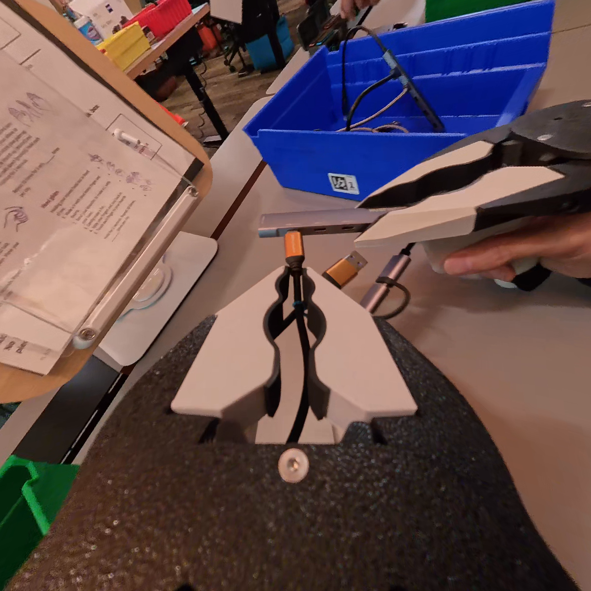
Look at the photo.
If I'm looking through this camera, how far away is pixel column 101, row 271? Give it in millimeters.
About 244 mm.
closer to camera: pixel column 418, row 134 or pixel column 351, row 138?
Pixel column 418, row 134.
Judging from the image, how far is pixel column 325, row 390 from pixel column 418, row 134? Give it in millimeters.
About 243 mm.
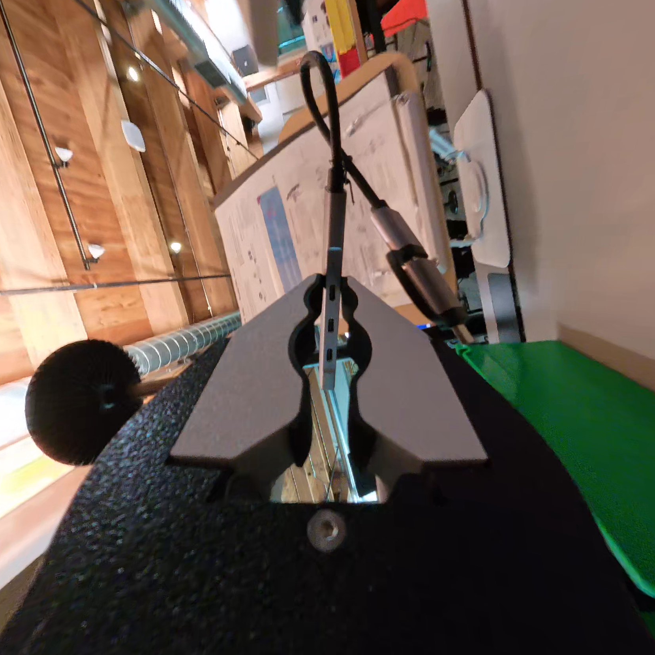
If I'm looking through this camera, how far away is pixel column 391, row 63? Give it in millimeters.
About 366 mm.
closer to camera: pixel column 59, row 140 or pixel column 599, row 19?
Pixel column 599, row 19.
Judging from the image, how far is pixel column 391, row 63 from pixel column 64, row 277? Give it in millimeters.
About 2714 mm.
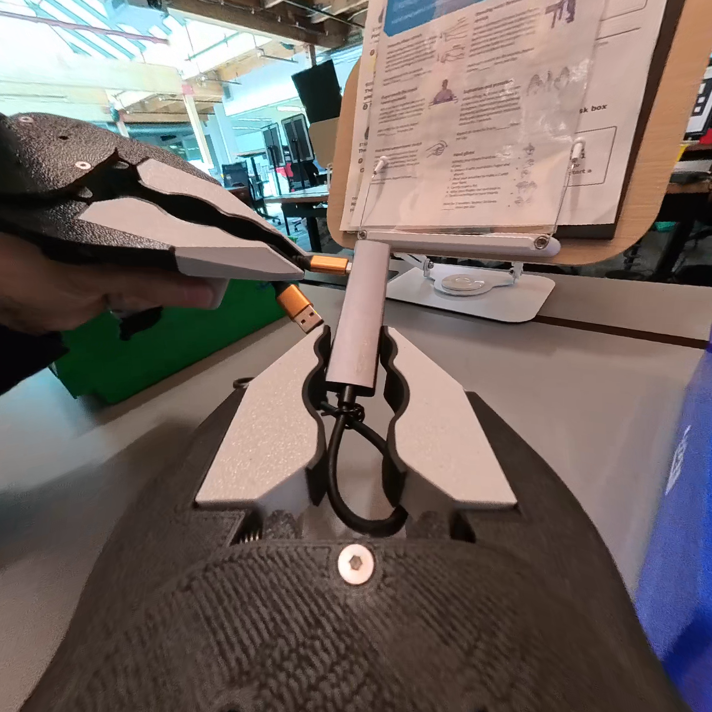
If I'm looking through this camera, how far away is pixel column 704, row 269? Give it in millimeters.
About 1405 mm.
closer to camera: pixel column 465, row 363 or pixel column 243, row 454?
Pixel column 243, row 454.
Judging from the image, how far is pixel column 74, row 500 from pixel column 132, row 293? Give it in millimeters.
About 167 mm.
